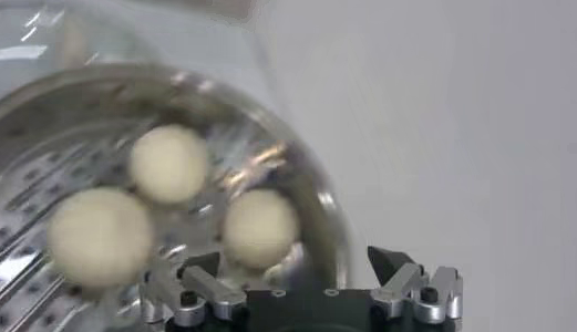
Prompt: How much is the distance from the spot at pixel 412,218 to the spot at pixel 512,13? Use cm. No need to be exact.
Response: 27

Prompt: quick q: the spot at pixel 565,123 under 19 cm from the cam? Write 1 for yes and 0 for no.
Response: 0

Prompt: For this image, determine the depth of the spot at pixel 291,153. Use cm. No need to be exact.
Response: 36

